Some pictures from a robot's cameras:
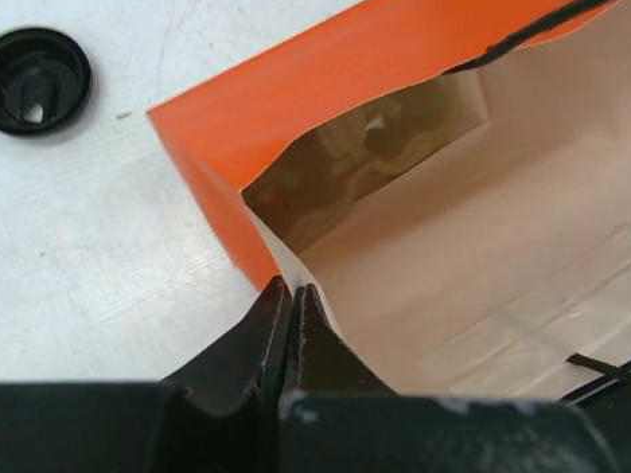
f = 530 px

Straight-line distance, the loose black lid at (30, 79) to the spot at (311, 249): 258 mm.
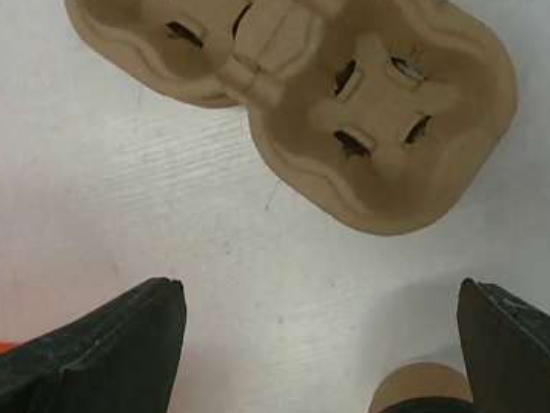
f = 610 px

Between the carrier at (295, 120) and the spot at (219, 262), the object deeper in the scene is the spot at (219, 262).
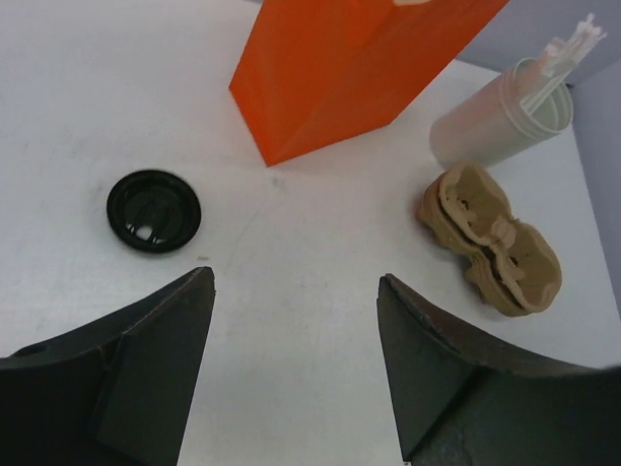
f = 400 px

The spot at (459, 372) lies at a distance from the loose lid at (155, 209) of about 392 mm.
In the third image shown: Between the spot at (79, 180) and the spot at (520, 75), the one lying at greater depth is the spot at (520, 75).
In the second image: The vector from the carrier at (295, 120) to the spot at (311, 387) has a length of 169 mm.
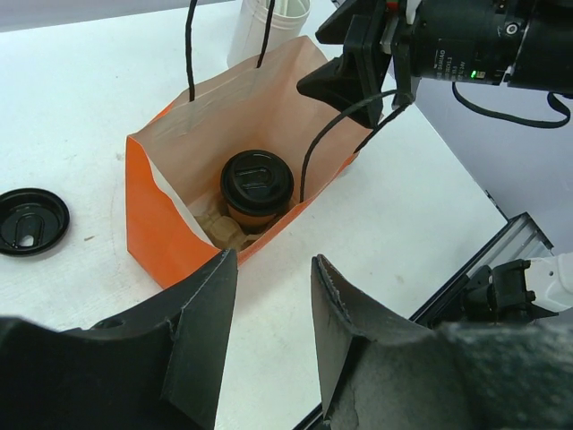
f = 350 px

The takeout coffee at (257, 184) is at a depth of 414 mm.
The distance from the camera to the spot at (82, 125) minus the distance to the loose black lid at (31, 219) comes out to 78 mm.
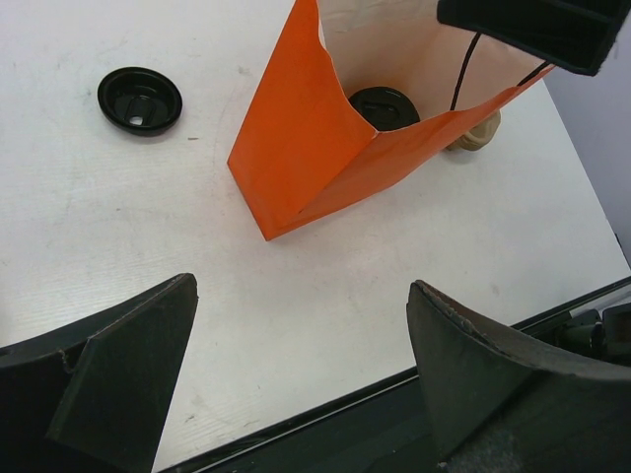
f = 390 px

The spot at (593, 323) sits 541 mm from the camera.
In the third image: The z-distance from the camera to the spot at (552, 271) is 530 mm.
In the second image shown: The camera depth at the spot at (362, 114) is 301 mm.
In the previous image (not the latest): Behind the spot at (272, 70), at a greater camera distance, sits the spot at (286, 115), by 66 mm.
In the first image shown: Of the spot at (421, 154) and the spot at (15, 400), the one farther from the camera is the spot at (421, 154).
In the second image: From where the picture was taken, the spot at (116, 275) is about 379 mm away.
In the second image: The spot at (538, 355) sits 92 mm from the camera.
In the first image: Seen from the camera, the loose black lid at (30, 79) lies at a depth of 407 mm.
